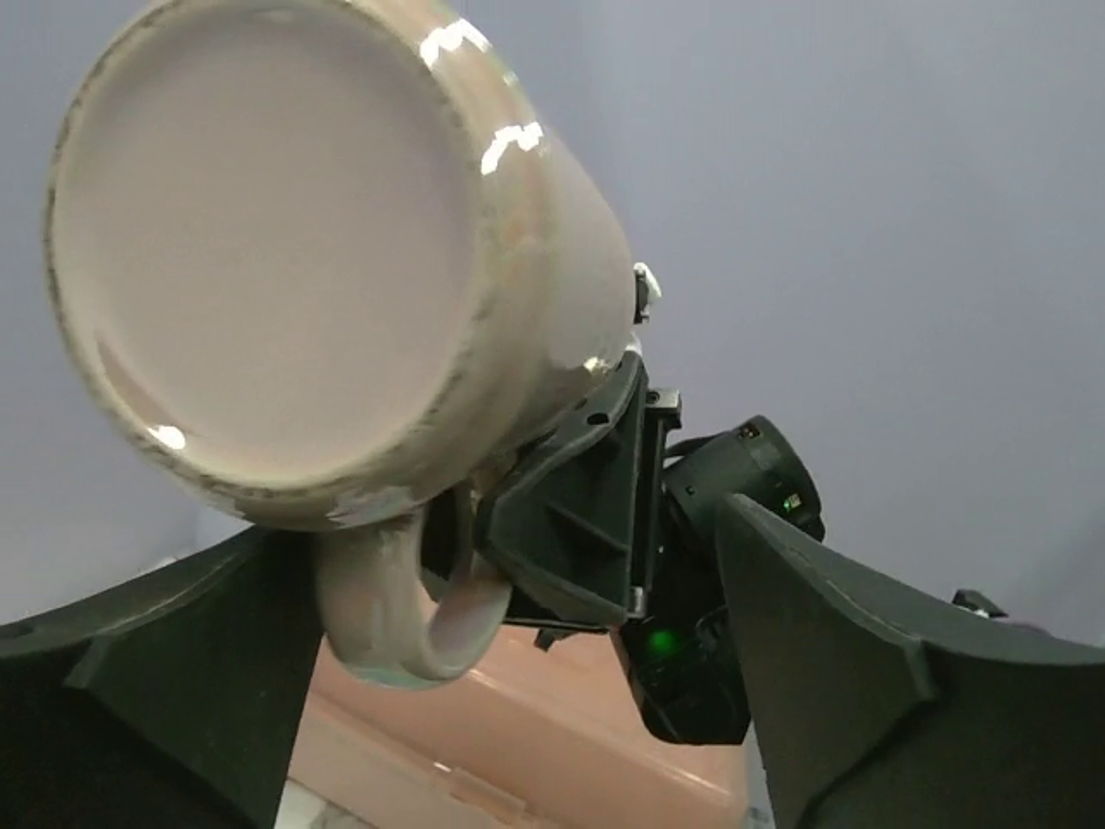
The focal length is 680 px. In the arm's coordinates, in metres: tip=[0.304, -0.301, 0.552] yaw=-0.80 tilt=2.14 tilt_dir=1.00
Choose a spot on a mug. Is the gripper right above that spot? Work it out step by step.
Mug: at (339, 277)
Spot straight below the gripper: (486, 622)
Gap right in the picture ≈ -0.041 m
Gap up in the picture ≈ -0.037 m (measured in the arm's xy plane; from this camera angle, the point appears above the landing spot)
Picture right, in the arm's axes = (cos(yaw), sin(yaw)) = (cos(-0.80), sin(-0.80)) = (0.697, -0.717)
Picture up, in the arm's axes = (-sin(yaw), cos(yaw)) = (0.717, 0.697)
Move = gap right × picture right + gap up × picture up = -0.041 × (0.697, -0.717) + (-0.037) × (0.717, 0.697) = (-0.055, 0.004) m
Target = tip + move = (0.304, -0.301) + (-0.055, 0.004) = (0.249, -0.297) m
Distance to move = √((-0.055)² + 0.004²) = 0.055 m
Lined up (within 0.02 m)? 0.055 ≥ 0.02, so no
